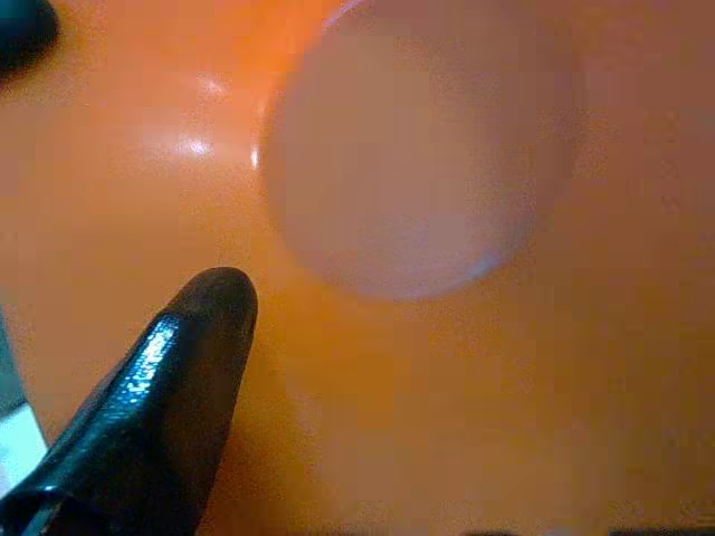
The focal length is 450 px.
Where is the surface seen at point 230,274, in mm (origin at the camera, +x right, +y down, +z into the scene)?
(-27, 2, 96)

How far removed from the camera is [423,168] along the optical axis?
120 mm

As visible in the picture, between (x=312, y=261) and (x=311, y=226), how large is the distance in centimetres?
1.1

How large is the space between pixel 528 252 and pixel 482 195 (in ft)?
0.063

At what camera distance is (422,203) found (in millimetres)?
118

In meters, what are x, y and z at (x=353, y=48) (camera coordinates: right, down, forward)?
(-0.001, -0.066, 0.139)

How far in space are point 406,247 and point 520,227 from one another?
0.028 metres

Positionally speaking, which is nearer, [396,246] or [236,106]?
[396,246]

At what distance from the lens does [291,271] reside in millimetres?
127

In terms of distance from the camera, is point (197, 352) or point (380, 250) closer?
point (197, 352)

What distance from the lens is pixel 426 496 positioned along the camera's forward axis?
75 mm

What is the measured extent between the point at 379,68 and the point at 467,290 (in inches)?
2.87

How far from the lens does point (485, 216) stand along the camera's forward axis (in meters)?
0.109

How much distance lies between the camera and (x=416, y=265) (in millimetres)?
115

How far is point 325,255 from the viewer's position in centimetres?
12.6

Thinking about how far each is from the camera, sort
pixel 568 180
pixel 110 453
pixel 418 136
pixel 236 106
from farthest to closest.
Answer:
pixel 236 106
pixel 418 136
pixel 568 180
pixel 110 453

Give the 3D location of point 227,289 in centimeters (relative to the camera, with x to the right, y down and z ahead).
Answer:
(-2.5, 0.5, 8.7)

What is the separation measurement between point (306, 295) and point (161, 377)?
60mm

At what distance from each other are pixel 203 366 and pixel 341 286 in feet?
0.188

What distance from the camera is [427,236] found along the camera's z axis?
4.53 inches

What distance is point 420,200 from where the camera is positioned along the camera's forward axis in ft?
0.388

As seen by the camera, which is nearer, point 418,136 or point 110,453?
point 110,453

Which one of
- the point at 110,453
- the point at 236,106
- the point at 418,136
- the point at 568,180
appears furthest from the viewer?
the point at 236,106
